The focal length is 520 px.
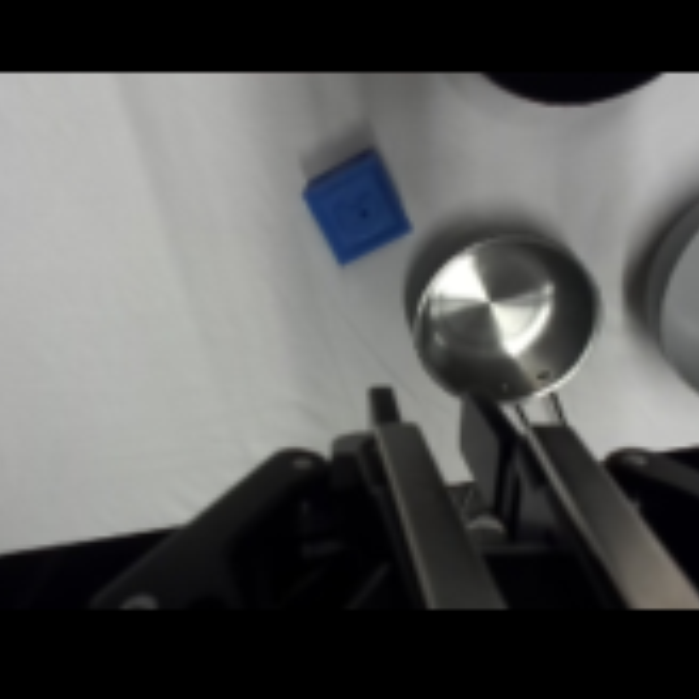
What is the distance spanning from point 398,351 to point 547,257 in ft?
0.450

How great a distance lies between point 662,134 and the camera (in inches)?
14.78

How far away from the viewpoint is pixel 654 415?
468 mm

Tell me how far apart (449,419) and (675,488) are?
36.9 centimetres

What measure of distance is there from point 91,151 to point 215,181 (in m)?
0.093

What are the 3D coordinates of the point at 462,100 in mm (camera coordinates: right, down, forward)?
(79, -176, 365)

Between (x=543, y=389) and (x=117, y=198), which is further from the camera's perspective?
(x=543, y=389)

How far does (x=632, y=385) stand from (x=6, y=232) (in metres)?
0.534

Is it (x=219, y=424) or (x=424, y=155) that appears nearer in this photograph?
(x=424, y=155)

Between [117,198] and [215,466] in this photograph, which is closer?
[117,198]

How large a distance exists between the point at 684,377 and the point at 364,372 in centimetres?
24.0

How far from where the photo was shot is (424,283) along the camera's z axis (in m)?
0.417

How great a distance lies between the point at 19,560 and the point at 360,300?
1.725ft

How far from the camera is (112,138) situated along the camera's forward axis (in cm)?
37.1

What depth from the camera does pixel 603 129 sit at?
0.374 metres

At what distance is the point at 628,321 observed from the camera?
0.432m

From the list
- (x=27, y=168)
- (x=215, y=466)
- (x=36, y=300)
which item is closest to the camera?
(x=27, y=168)

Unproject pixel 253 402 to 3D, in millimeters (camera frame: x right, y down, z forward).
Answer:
(-86, 48, 459)

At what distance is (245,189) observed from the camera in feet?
1.268

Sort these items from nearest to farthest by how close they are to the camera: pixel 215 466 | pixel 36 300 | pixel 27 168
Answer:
pixel 27 168 < pixel 36 300 < pixel 215 466

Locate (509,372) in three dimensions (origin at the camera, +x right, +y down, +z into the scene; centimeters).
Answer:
(13.2, 1.9, 43.2)

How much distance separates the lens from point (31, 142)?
14.60 inches

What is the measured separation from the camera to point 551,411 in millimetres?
461
